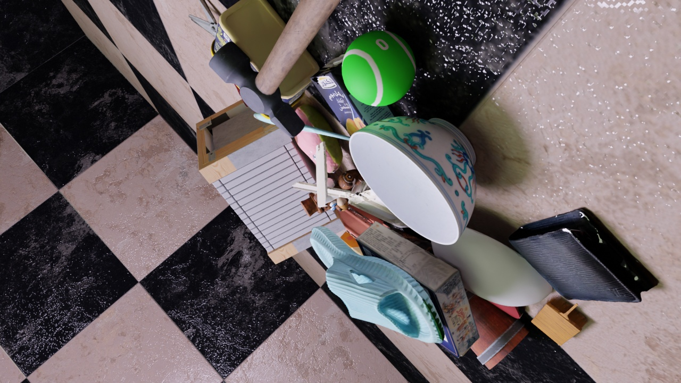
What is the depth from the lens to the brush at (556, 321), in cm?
55.4
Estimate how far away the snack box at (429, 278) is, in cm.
62.6
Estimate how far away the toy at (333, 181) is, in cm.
76.4
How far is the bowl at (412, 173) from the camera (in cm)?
48.6
